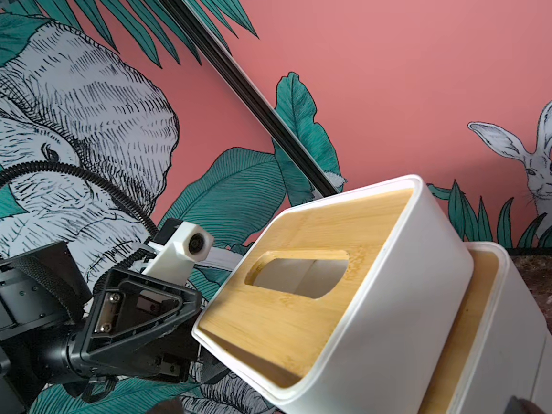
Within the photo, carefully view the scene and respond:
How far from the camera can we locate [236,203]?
0.821 meters

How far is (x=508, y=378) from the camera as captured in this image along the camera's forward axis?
5.42 inches

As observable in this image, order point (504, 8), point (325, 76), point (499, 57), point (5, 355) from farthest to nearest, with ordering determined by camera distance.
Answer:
point (325, 76) → point (499, 57) → point (504, 8) → point (5, 355)

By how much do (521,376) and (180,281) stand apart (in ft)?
0.945

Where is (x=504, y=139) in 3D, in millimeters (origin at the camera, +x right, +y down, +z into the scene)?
(391, -109, 494)

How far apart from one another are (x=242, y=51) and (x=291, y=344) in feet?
2.529

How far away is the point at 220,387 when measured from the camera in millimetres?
757

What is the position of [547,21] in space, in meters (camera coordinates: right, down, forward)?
(0.347, -0.223, 0.366)

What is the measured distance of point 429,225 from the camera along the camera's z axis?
0.138m

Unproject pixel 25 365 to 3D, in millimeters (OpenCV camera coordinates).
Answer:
(-205, 125, 308)

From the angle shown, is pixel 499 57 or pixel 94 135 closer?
pixel 499 57

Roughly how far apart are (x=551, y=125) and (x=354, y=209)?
0.453m

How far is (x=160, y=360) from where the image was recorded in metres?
0.300

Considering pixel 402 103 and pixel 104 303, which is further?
pixel 402 103

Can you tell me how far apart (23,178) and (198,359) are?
20.24 inches

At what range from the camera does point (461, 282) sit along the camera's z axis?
14.2 cm

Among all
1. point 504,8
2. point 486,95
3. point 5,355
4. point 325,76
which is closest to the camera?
point 5,355

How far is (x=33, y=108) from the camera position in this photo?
2.220 ft

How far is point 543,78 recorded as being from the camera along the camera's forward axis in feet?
1.323

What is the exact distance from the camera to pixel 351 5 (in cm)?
54.8

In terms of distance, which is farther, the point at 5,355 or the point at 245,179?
the point at 245,179

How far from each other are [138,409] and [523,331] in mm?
746

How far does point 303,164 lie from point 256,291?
2.310 ft
